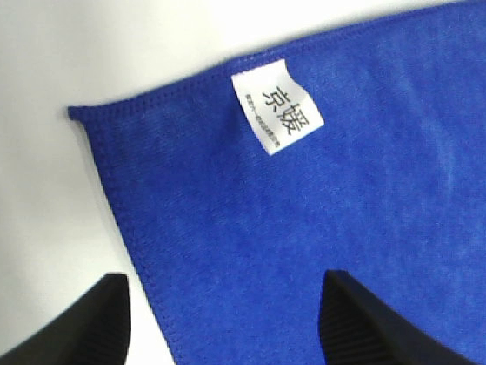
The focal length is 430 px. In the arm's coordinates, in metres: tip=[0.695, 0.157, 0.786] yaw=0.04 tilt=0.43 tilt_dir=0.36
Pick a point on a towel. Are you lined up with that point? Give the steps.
Towel: at (322, 226)
Going straight down, the gripper lands at: (165, 238)
Gap right in the picture ≈ 0.077 m
Gap up in the picture ≈ -0.004 m
Picture right, in the arm's axes = (cos(yaw), sin(yaw)) = (cos(0.04), sin(0.04)) = (0.999, 0.040)
Picture up, in the arm's axes = (-sin(yaw), cos(yaw)) = (-0.040, 0.999)
Move = gap right * picture right + gap up * picture up = 0.077 * (0.999, 0.040) + (-0.004) * (-0.040, 0.999) = (0.077, -0.001) m
Target = tip + move = (0.695, 0.157) + (0.077, -0.001) = (0.772, 0.156) m
Distance to move = sqrt(0.077^2 + (-0.001)^2) = 0.077 m
Lined up (within 0.02 m)? 0.077 >= 0.02, so no
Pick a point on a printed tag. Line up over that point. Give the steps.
Printed tag: at (278, 109)
Going straight down, the gripper lands at: (165, 238)
Gap right in the picture ≈ 0.044 m
Gap up in the picture ≈ 0.051 m
Picture right, in the arm's axes = (cos(yaw), sin(yaw)) = (cos(0.04), sin(0.04)) = (0.999, 0.040)
Picture up, in the arm's axes = (-sin(yaw), cos(yaw)) = (-0.040, 0.999)
Move = gap right * picture right + gap up * picture up = 0.044 * (0.999, 0.040) + 0.051 * (-0.040, 0.999) = (0.042, 0.053) m
Target = tip + move = (0.695, 0.157) + (0.042, 0.053) = (0.737, 0.210) m
Distance to move = sqrt(0.042^2 + 0.053^2) = 0.068 m
Lined up already (within 0.02 m)? 0.068 >= 0.02, so no
